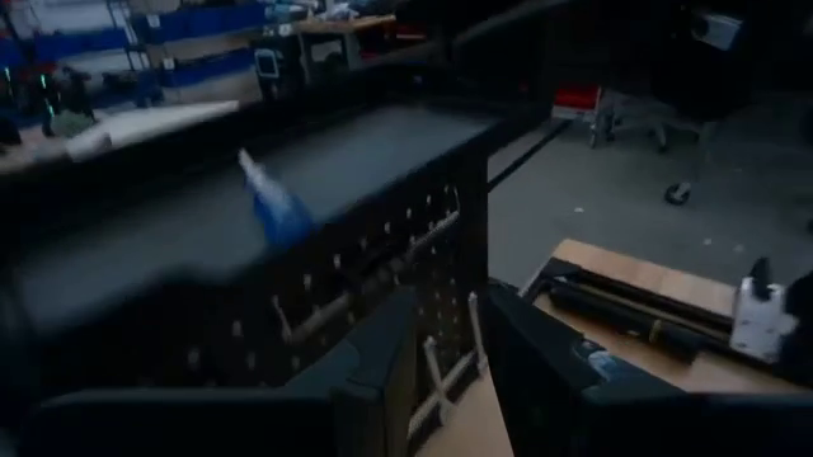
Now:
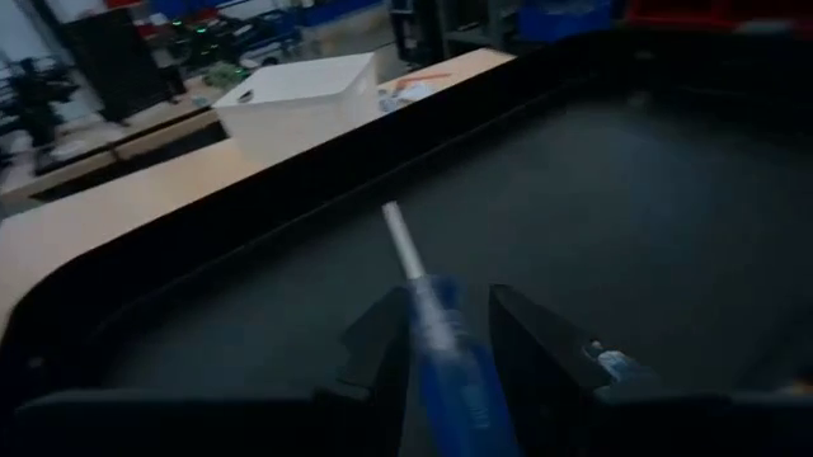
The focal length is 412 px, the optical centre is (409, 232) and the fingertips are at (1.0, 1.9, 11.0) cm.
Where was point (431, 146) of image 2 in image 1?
[281, 134]
